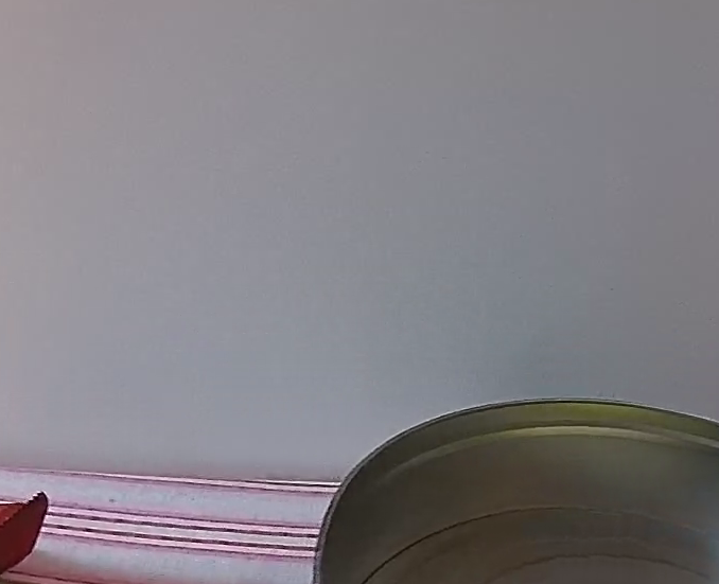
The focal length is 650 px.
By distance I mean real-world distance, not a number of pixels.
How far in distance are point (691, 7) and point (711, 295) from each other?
15.3cm

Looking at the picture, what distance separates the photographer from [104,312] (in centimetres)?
32.0

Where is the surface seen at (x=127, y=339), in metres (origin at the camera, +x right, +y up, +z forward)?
(-0.119, -0.022, 0.324)

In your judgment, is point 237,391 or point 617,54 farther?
point 237,391

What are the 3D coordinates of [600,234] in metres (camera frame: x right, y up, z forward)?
(0.119, 0.031, 0.311)

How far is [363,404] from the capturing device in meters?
0.336

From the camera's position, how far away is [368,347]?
0.327m

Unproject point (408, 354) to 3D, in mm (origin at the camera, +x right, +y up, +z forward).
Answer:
(25, -31, 328)

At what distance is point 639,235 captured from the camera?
12.27 inches

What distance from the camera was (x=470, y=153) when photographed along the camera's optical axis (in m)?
0.300

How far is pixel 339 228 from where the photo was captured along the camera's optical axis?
1.014 ft

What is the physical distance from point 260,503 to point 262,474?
0.054ft

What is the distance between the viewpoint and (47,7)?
0.896ft

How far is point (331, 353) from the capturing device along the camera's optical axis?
1.074 ft

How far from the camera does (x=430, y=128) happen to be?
29.6 centimetres

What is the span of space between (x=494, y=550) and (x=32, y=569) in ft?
0.727

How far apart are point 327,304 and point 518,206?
0.104 m

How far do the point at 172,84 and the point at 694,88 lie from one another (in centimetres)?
25.1

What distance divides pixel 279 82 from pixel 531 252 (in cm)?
14.4
